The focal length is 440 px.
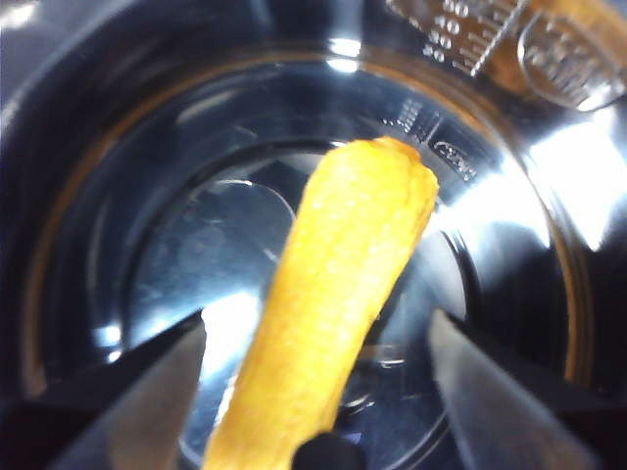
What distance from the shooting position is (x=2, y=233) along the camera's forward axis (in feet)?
0.415

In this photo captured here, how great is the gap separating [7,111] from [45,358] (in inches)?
3.23

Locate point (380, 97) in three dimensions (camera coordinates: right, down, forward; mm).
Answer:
(21, -48, 155)

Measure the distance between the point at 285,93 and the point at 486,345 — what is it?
0.106 metres

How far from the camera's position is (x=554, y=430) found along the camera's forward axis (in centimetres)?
7.7

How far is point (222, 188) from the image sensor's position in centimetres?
17.4

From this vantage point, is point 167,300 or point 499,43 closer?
point 499,43

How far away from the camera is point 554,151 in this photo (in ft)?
0.421

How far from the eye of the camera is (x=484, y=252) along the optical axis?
0.160 metres

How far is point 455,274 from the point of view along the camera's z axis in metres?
0.167

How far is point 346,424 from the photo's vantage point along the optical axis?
6.47 inches

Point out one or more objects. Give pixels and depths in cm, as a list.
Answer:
- corn (328, 312): 12.2 cm

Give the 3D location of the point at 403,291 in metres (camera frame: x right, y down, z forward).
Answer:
(0.031, 0.022, 0.167)

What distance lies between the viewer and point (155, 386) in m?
0.096

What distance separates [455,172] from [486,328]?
0.188 ft

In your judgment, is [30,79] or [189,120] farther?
[189,120]

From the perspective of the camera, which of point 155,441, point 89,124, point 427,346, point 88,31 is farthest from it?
point 427,346

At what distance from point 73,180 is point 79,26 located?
5.0 centimetres
